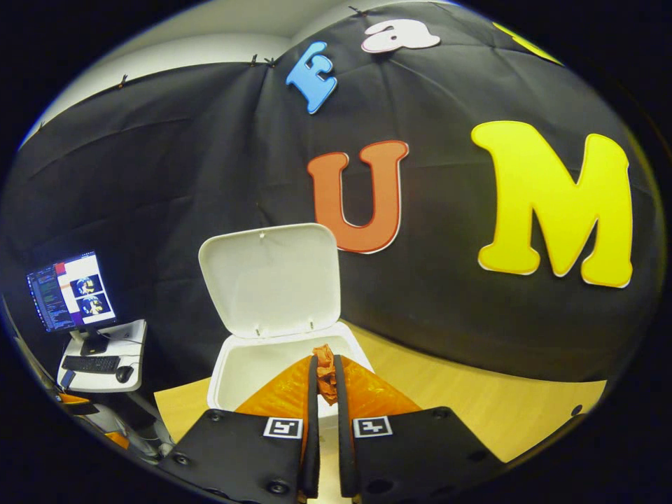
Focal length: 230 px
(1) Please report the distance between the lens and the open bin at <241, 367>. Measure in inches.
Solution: about 11.9 in
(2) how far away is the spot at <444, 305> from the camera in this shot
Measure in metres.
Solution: about 0.414 m
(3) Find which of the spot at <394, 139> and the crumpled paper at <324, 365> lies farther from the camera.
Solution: the spot at <394, 139>
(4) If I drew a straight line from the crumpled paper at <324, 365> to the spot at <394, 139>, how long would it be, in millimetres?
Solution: about 463 mm
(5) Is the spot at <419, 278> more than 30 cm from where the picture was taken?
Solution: yes
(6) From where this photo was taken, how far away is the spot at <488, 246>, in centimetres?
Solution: about 32.4 cm
